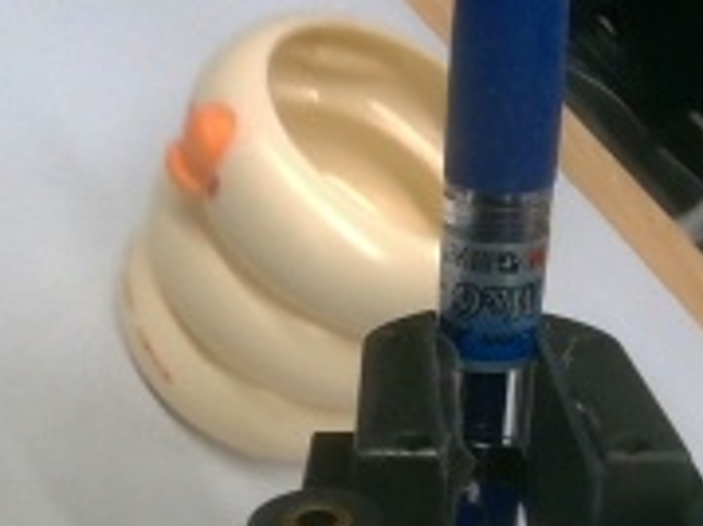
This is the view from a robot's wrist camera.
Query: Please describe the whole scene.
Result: A dark gripper holds a blue pen in front of a cream, rounded container with an open top and an orange detail on its side. The container sits on a white surface, with a wood-coloured strip and a dark area beyond it at the upper right.
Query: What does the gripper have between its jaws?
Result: The gripper is holding a blue pen upright between its dark jaws.
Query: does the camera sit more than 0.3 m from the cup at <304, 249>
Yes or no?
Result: No
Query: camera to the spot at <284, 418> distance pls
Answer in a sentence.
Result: Its depth is about 0.234 m.
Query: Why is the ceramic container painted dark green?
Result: The container isn't dark green; it is cream with a small orange detail on its side.
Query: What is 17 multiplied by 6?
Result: It is 102.
